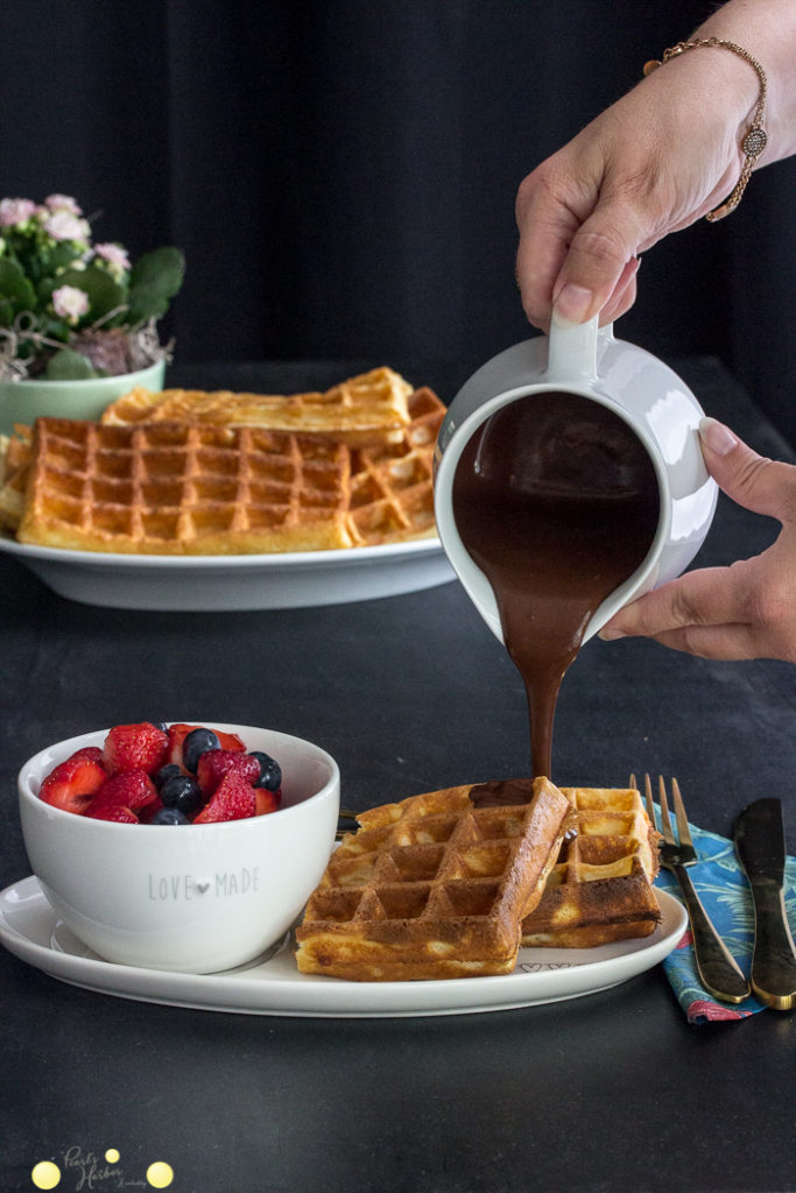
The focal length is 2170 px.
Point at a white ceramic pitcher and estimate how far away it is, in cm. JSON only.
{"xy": [620, 395], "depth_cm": 80.7}
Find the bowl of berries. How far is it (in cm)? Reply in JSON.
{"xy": [180, 839], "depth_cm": 75.5}
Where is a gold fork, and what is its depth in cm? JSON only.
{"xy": [701, 923], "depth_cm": 81.0}
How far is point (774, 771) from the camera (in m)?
0.96
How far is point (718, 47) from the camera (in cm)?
94.3
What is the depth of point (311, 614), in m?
1.20
